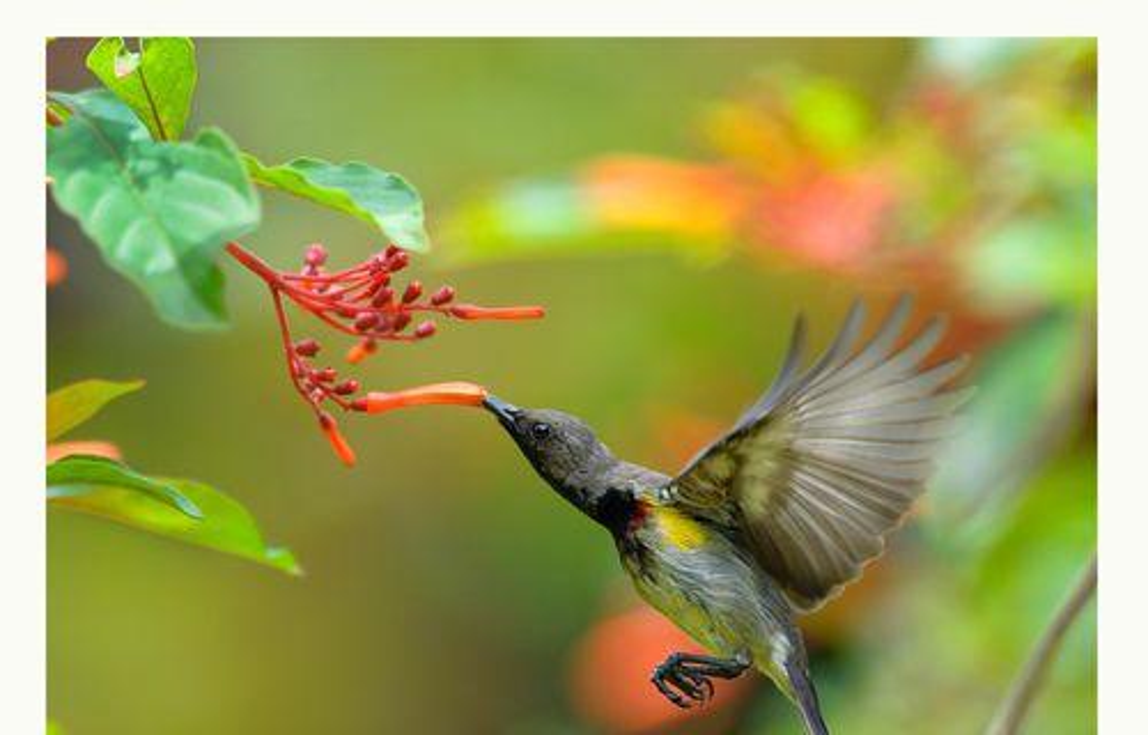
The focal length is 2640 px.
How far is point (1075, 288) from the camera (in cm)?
66.5
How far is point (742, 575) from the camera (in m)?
0.499
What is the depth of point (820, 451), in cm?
48.5
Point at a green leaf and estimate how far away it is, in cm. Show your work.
Pixel: (177, 527)
Edges: (58, 497), (301, 570)
Apparent span = √((301 - 58)² + (570 - 497)²) = 254 px
Real span ≈ 4.6 cm
Distance from the camera = focal length · real span / apparent span = 2640 · 4.6 / 254 = 47.8 cm
